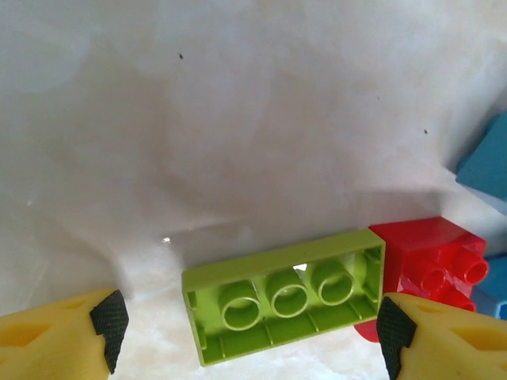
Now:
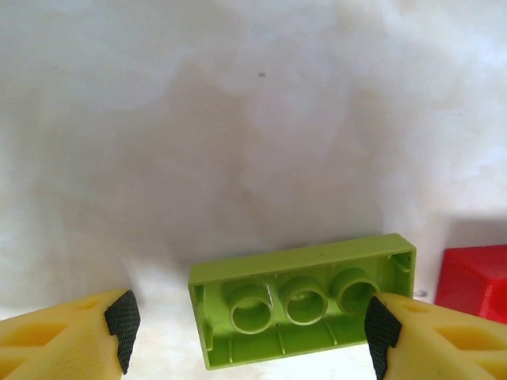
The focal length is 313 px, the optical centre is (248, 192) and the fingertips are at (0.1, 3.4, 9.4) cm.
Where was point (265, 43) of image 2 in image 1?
[182, 21]
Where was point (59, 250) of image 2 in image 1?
out of view
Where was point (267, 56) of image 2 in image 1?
[185, 35]
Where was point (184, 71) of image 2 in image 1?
[96, 50]
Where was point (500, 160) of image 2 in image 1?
[414, 140]
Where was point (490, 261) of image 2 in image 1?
[408, 235]
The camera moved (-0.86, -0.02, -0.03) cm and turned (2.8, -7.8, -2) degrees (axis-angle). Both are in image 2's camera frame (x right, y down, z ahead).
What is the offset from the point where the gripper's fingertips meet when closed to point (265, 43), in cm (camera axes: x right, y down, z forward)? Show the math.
In image 1: (182, 21)
Lens distortion: small
Corrected for the turn = (182, 21) rotated by (-2.8, 7.8, 2) degrees = (232, 42)
Shift in x = 232 - 265 = -33 px
Pixels from centre = 232 - 248 = -16 px
Depth = (focal length * move right - pixels from centre * move ahead) / shift = (313 * (-0.86) - (-16) * (-0.03)) / (-33) = (-269.18 - 0.48) / (-33) = -269.66 / (-33) = 8.2 cm
Right of the camera = (x - centre x) * depth / focal length = (265 - 248) * 8.2 / 313 = 0.4 cm
Down from the camera = (y - centre y) * depth / focal length = (43 - 192) * 8.2 / 313 = -3.9 cm
Offset = (right, down, depth) - fingertips = (0.4, -3.9, 8.2) - (0.1, 3.4, 9.4) = (0.3, -7.3, -1.2) cm
Would the fingertips close on that exact spot? no
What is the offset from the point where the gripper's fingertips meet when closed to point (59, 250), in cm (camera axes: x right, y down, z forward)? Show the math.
In image 1: out of view, so can't triangulate
Estimated depth: about 9.2 cm
Right of the camera = (x - centre x) * depth / focal length = (59 - 248) * 9.2 / 313 = -5.6 cm
Down from the camera = (y - centre y) * depth / focal length = (250 - 192) * 9.2 / 313 = 1.7 cm
Offset = (right, down, depth) - fingertips = (-5.6, 1.7, 9.2) - (0.1, 3.4, 9.4) = (-5.7, -1.7, -0.2) cm
Would the fingertips close on that exact spot? no
